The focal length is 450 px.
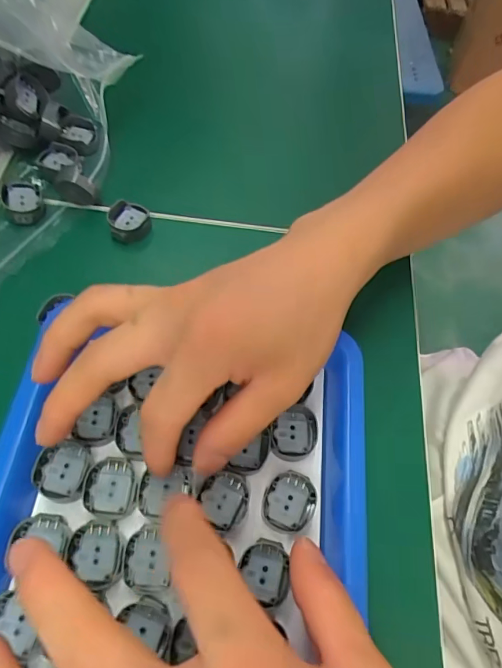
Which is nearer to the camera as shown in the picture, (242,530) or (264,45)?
(242,530)

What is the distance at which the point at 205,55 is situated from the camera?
23.94 inches

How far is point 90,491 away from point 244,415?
0.291 feet

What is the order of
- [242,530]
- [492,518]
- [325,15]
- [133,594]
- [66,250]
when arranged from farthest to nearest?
1. [325,15]
2. [66,250]
3. [492,518]
4. [242,530]
5. [133,594]

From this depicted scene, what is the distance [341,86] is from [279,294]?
0.653 meters

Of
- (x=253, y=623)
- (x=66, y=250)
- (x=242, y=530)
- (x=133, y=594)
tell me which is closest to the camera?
(x=253, y=623)

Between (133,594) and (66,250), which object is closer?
(133,594)

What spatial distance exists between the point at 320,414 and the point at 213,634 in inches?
4.95

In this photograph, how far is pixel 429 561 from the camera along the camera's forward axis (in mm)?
227

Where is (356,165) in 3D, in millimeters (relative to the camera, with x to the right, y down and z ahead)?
(202, -323, 876)

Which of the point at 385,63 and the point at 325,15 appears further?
the point at 385,63

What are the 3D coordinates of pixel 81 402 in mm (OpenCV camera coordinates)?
(-74, 30, 197)

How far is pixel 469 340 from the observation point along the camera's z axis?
128.1 cm

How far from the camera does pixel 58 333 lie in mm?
205

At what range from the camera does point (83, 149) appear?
335 mm

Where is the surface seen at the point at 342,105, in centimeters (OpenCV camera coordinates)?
(15.0, -37.4, 74.9)

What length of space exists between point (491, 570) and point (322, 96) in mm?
693

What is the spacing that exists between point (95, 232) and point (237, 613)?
0.832 feet

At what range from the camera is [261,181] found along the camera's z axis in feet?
2.889

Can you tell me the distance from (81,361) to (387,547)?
176 millimetres

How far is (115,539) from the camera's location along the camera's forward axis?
0.689 ft

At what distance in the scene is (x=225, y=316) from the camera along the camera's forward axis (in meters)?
0.177

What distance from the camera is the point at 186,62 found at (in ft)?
2.027
